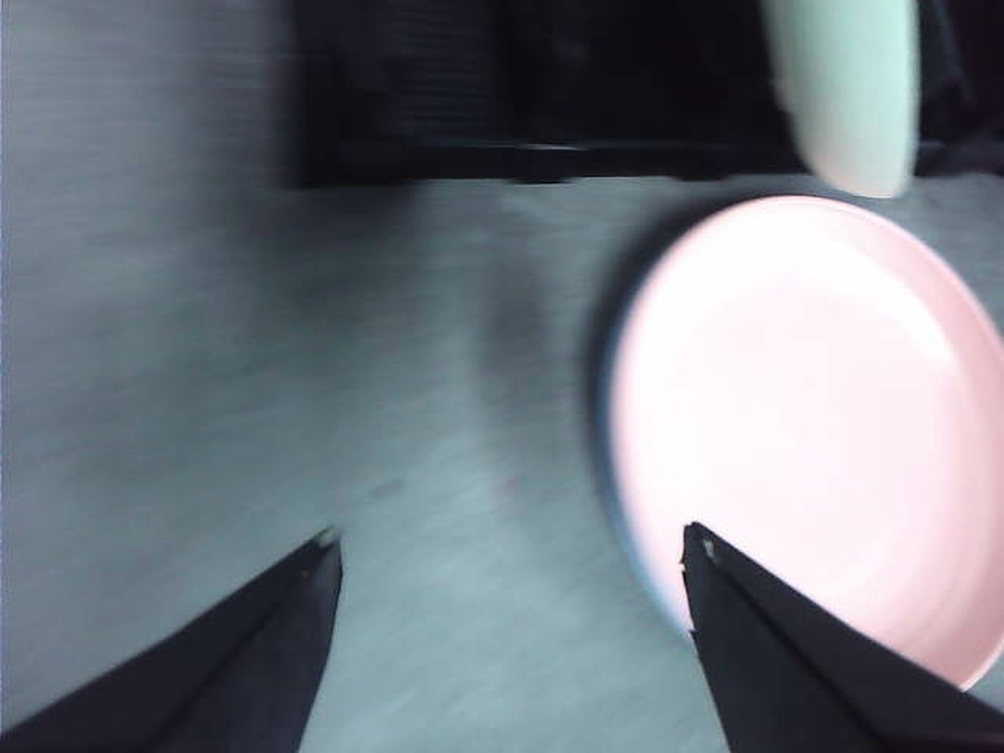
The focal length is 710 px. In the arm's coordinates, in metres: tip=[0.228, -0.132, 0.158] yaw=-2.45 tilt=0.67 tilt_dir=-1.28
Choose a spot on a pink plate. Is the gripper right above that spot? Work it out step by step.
Pink plate: at (816, 440)
Spot straight below the gripper: (401, 554)
Offset right in the image ≈ 0.176 m
Offset up in the image ≈ 0.048 m
Image right, in the arm's axes = (cos(yaw), sin(yaw)) = (cos(-2.45), sin(-2.45)) = (-0.770, -0.638)
Image up, in the arm's axes = (-sin(yaw), cos(yaw)) = (0.638, -0.770)
Move = offset right × image right + offset up × image up = 0.176 × (-0.770, -0.638) + 0.048 × (0.638, -0.770) = (-0.105, -0.149) m
Target = tip + move = (0.228, -0.132) + (-0.105, -0.149) = (0.123, -0.281) m
Distance to move = √((-0.105)² + (-0.149)²) = 0.182 m
Lined up (within 0.02 m)? 0.182 ≥ 0.02, so no
